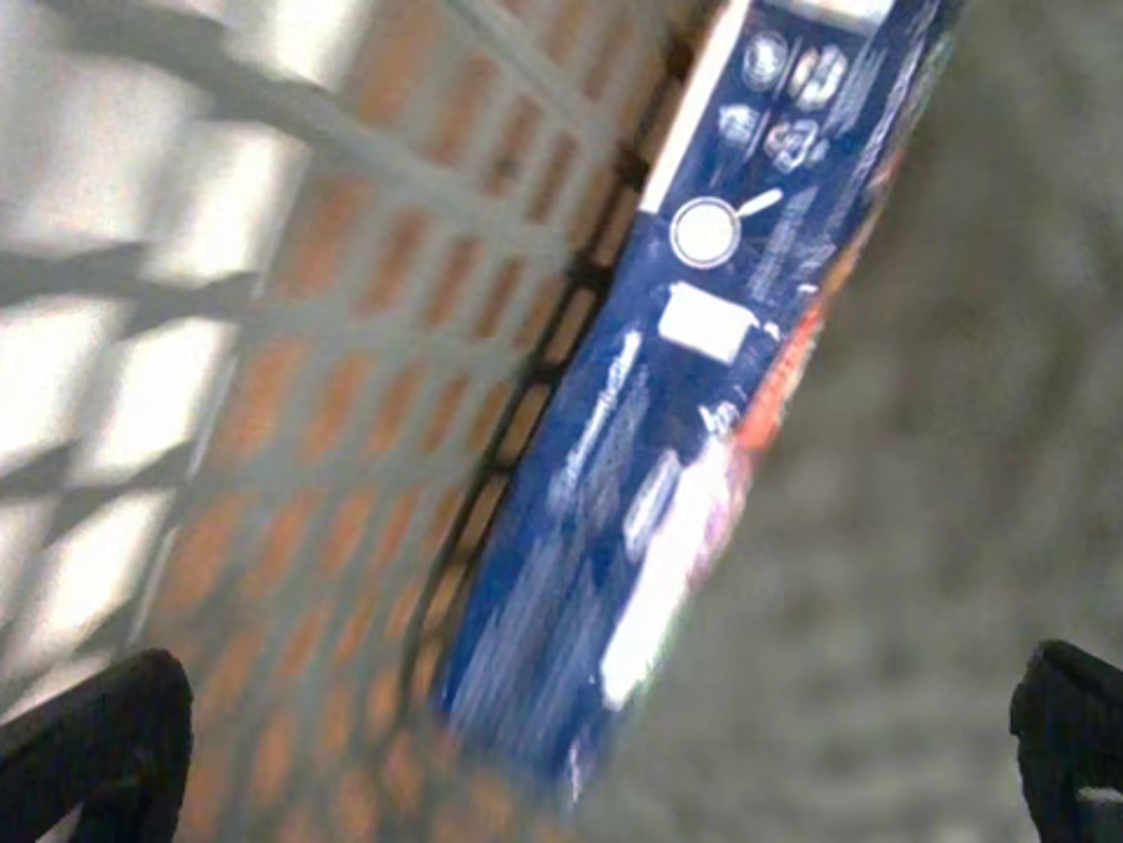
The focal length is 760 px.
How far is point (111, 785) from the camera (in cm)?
6.9
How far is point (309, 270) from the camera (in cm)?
14.0
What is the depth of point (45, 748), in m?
0.06
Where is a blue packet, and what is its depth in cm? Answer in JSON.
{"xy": [813, 78], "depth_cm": 18.9}
